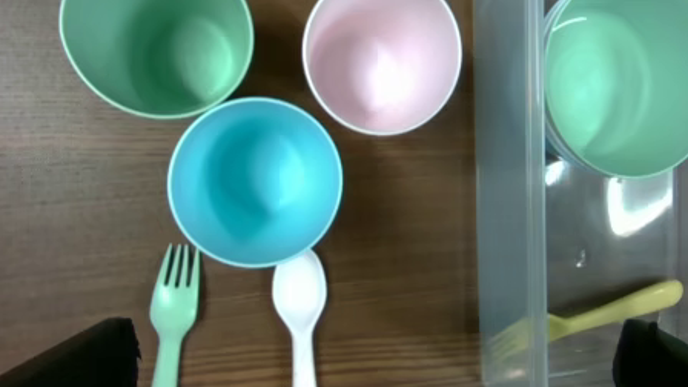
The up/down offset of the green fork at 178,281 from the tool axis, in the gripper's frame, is 11.8 centimetres down.
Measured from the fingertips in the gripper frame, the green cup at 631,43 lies 16.7 centimetres right, 0.1 centimetres up and 26.0 centimetres forward.
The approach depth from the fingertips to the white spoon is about 17.4 centimetres.
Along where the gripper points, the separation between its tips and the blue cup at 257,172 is 19.7 centimetres.
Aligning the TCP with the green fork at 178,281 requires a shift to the left.
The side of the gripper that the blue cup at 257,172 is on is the left.
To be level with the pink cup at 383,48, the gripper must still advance 24.0 centimetres.
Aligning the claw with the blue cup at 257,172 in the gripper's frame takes 7.3 centimetres left and 6.3 centimetres down.
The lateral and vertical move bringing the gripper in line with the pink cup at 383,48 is 0.3 centimetres right and 0.2 centimetres up.
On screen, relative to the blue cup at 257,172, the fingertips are lower.
